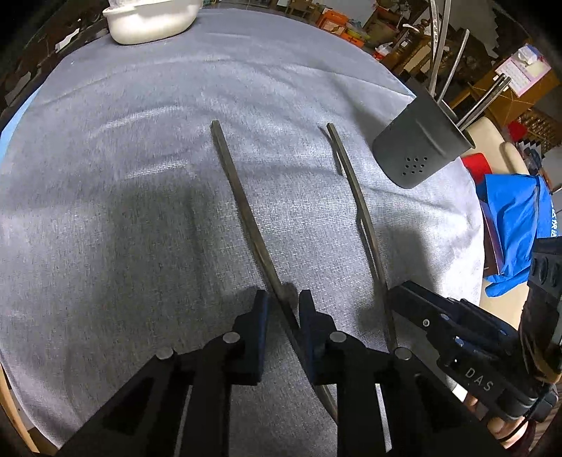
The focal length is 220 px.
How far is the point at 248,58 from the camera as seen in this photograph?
209mm

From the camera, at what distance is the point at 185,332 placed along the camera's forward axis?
4.15 inches

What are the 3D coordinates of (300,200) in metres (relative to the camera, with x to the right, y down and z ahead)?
(0.015, -0.030, 0.157)

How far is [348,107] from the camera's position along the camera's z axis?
0.23m

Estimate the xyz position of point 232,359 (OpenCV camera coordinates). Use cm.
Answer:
(-1.8, 4.3, 6.9)

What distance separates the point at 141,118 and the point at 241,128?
9.2 cm

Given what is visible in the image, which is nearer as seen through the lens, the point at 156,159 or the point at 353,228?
the point at 156,159

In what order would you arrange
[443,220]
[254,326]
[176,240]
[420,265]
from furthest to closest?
[443,220]
[420,265]
[176,240]
[254,326]

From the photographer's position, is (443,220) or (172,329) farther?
(443,220)

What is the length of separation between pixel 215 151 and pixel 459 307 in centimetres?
23.4

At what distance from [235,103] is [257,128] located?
0.128 feet

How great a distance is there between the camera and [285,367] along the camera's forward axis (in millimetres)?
117

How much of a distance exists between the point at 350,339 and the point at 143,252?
0.12 m

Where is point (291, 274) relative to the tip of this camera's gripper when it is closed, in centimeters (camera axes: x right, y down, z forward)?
(0.8, -1.4, 0.8)

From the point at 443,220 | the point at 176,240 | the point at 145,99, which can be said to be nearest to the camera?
the point at 176,240

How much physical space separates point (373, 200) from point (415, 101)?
11.5 cm

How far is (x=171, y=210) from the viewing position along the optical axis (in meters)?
0.12

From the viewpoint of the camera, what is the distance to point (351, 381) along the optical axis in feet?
0.18

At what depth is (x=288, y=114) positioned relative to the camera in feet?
0.61

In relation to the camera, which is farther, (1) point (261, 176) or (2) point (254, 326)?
(1) point (261, 176)

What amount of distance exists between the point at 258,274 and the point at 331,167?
115mm

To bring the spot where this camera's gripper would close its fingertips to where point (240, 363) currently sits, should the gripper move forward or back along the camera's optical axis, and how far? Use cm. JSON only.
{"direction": "back", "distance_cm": 6.3}

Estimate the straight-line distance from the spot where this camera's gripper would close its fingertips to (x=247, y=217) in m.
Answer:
0.06

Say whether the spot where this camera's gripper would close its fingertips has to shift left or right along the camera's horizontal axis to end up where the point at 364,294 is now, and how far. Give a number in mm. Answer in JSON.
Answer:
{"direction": "right", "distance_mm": 64}

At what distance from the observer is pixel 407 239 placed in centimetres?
18.9

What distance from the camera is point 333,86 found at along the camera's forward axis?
243mm

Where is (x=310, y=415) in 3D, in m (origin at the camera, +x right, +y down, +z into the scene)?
(0.020, 0.118, 0.110)
